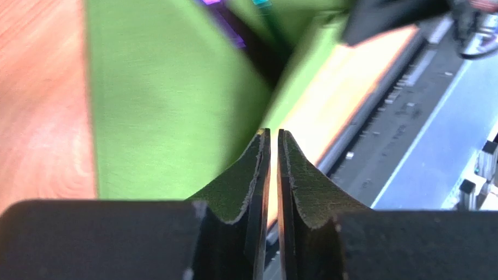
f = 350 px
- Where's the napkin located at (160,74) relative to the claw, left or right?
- From what I can see, left.
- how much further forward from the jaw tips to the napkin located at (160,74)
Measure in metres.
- Looks like 0.037 metres.
